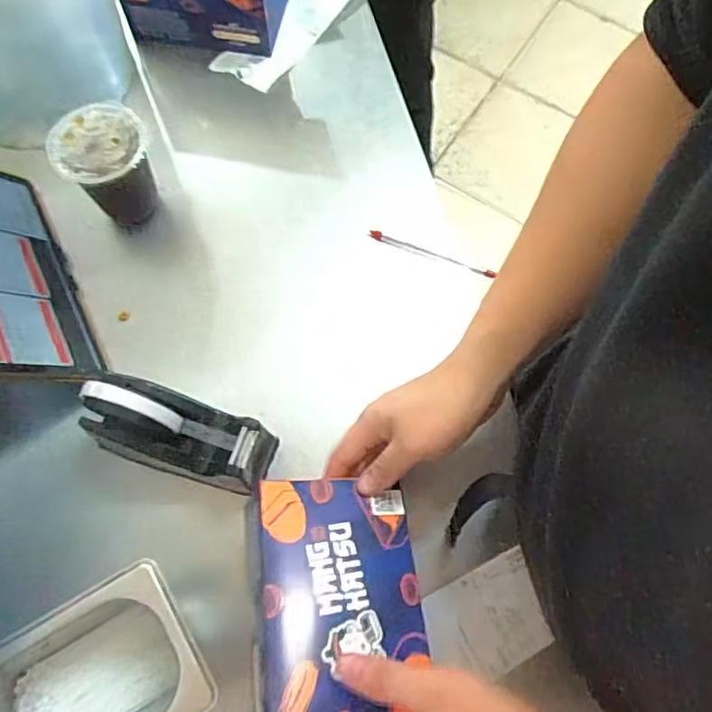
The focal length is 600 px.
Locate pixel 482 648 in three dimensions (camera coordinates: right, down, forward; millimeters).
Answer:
(102, 236, 487)

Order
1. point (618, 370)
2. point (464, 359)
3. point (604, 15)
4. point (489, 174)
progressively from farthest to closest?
point (604, 15), point (489, 174), point (464, 359), point (618, 370)

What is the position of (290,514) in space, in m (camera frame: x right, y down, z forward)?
(-0.048, 0.115, 0.439)

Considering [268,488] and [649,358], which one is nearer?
[649,358]

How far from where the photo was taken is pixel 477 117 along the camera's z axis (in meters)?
1.668

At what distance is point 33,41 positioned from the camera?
0.626 metres

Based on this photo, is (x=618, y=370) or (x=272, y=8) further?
(x=272, y=8)

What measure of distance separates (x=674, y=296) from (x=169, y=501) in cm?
45.6

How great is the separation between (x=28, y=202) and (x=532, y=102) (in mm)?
1548

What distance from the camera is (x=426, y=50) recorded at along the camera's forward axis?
2135 millimetres

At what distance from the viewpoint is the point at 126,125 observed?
1.870 ft

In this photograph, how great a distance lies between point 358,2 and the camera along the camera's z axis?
74.6cm

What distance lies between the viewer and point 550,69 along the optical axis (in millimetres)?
1950

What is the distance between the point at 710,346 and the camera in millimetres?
359

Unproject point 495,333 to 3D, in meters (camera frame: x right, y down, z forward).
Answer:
(0.096, -0.015, 0.415)

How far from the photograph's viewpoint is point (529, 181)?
5.372ft

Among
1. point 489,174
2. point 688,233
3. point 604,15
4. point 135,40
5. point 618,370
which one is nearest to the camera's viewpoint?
point 688,233

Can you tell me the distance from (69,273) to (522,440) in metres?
0.472

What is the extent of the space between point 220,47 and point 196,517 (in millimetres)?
530

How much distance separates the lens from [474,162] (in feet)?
5.370

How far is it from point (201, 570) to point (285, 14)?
620 mm

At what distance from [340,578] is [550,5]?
7.508 ft

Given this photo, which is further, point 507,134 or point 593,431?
point 507,134
